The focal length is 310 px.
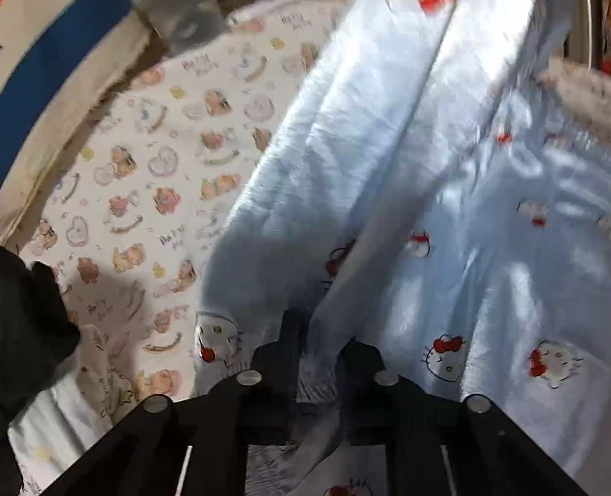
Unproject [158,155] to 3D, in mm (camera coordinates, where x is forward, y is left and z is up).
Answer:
(296, 162, 101)

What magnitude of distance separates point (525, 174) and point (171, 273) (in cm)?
31.7

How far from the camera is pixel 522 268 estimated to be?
0.466ft

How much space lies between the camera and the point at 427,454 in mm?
49

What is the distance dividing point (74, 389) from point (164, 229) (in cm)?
20.0

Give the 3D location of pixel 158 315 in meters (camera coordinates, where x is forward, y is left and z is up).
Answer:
(0.234, 0.125, -0.058)

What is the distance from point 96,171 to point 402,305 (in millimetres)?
331

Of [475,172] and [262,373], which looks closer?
[262,373]

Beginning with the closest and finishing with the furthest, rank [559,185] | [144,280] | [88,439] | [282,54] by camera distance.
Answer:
[88,439]
[559,185]
[144,280]
[282,54]

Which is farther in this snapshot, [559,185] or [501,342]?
[559,185]

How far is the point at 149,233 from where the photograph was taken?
29.5 centimetres

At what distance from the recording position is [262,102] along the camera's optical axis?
320 millimetres

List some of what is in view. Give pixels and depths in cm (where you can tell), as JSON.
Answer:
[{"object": "pants", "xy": [412, 159]}, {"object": "bed sheet", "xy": [140, 169], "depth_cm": 29.3}]

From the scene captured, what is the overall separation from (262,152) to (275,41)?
0.144 meters

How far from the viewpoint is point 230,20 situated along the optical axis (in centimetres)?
28.5

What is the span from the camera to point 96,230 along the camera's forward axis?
0.282m

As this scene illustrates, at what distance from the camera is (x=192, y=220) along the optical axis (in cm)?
29.0

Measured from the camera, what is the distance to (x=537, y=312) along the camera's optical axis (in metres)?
0.125
